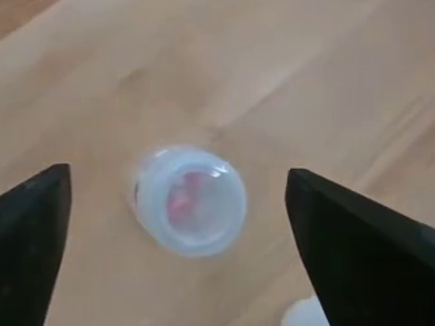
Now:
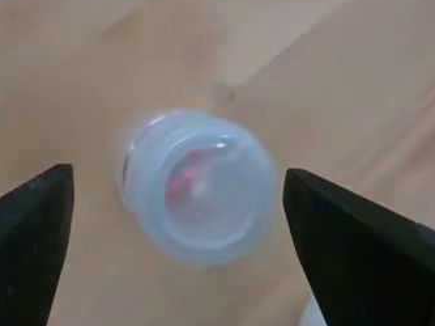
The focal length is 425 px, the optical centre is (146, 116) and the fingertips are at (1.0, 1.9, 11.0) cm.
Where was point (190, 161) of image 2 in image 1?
[184, 181]
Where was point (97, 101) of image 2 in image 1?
[113, 138]
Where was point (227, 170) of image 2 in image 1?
[212, 188]
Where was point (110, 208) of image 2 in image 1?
[123, 223]
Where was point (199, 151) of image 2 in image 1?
[192, 175]
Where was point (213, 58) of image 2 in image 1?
[208, 103]
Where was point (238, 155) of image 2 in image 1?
[221, 180]
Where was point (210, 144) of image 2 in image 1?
[200, 170]
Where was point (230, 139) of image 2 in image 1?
[216, 168]
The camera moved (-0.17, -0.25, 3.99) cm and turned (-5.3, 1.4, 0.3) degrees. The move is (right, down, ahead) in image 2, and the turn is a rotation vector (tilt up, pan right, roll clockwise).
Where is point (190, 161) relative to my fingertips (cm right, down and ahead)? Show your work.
Same point in image 1: (184, 181)
Lens distortion: small
Without the rotation = (184, 181) rotated by (5.3, -1.4, -0.3) degrees = (173, 141)
Disparity in y = 141 - 161 = -20 px
Pixels from centre = 141 - 116 = 25 px
Depth = (focal length × move down - pixels from centre × move ahead) / disparity = (425 × (-0.25) - 25 × 3.99) / (-20) = (-106.25 - 99.75) / (-20) = -206 / (-20) = 10.3 cm
Right of the camera = (x - centre x) × depth / focal length = (190 - 146) × 10.3 / 425 = 1.1 cm
Down from the camera = (y - centre y) × depth / focal length = (161 - 116) × 10.3 / 425 = 1.1 cm
From the fingertips = (right, down, depth) - fingertips = (1.1, 1.1, 10.3) - (1.0, 1.9, 11.0) = (0.1, -0.8, -0.7) cm
Would closing now pinch that exact spot? yes
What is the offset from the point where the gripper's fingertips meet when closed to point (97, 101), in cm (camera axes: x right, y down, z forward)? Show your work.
Same point in image 1: (113, 138)
Lens distortion: small
Without the rotation = (113, 138) rotated by (5.3, -1.4, -0.3) degrees = (103, 99)
Disparity in x = 103 - 97 = 6 px, too small to triangulate
Depth by eye ≈ 16.0 cm
Right of the camera = (x - centre x) × depth / focal length = (97 - 146) × 16.0 / 425 = -1.8 cm
Down from the camera = (y - centre y) × depth / focal length = (101 - 116) × 16.0 / 425 = -0.6 cm
From the fingertips = (right, down, depth) - fingertips = (-1.8, -0.6, 16.0) - (1.0, 1.9, 11.0) = (-2.8, -2.5, 5.0) cm
Would closing now pinch that exact spot? no
